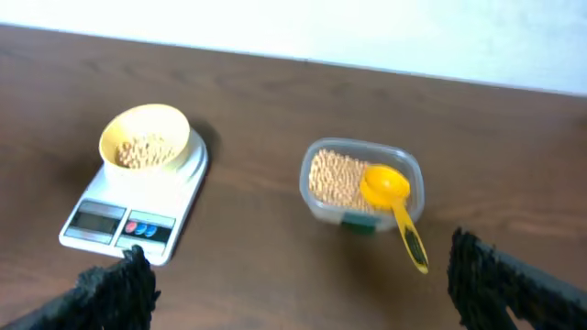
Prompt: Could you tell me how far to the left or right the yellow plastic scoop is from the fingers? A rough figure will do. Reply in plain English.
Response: For the yellow plastic scoop: 5 inches right.

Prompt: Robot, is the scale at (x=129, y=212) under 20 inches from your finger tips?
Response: yep

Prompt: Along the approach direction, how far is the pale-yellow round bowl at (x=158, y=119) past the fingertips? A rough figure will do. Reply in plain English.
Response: About 14 inches along the axis.

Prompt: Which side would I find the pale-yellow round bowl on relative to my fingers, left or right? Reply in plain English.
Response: left

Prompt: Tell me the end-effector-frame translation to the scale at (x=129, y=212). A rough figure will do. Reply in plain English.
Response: You'd move 9 inches left, 6 inches down and 11 inches forward.

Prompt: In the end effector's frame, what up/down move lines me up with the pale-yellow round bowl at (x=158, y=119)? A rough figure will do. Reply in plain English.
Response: Go 2 inches down.

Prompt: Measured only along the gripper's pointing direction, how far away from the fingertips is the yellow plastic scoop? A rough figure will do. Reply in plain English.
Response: Approximately 11 inches.

